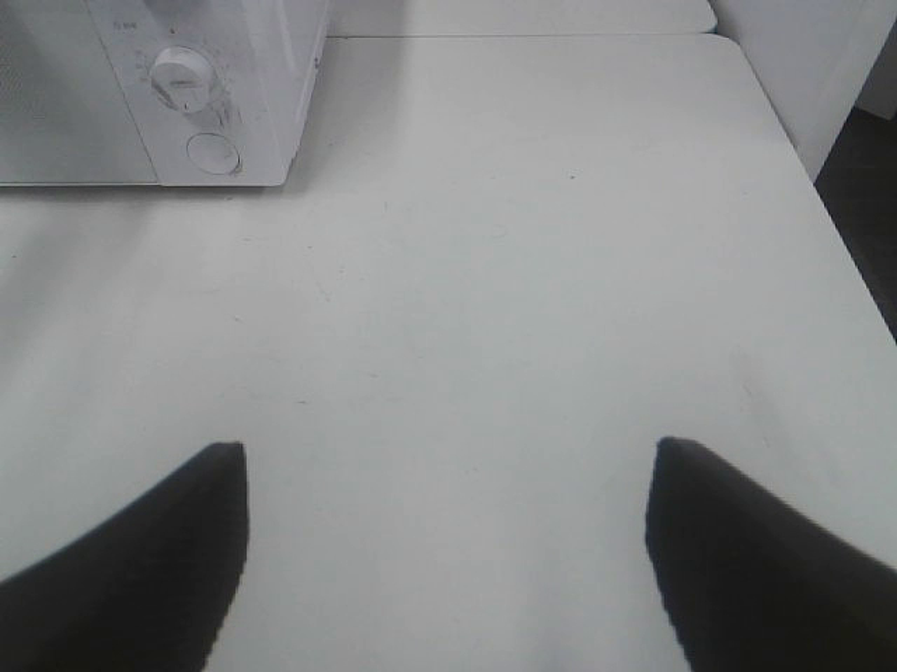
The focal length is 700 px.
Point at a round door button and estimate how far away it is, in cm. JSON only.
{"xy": [213, 153], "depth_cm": 49.5}
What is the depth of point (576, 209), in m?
0.525
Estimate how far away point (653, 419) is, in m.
0.405
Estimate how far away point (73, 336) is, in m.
0.448
